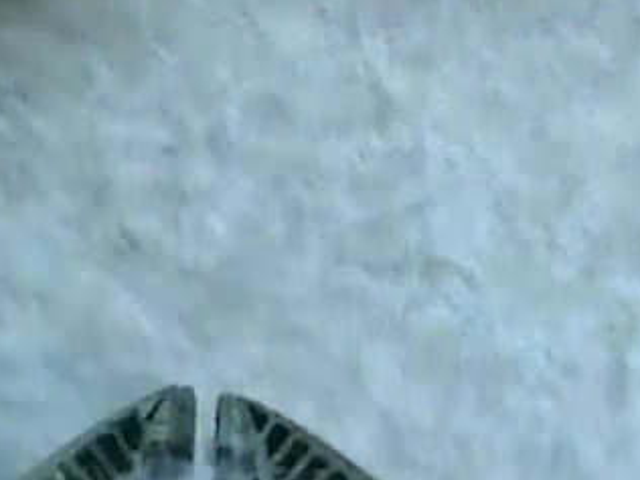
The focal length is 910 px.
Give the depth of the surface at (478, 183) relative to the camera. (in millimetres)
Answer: 196 mm.
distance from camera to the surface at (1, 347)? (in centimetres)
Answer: 17.6 cm.
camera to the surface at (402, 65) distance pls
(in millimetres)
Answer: 210 mm.
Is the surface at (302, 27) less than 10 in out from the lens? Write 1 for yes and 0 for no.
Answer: 1
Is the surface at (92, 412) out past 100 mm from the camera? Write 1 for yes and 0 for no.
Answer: 1
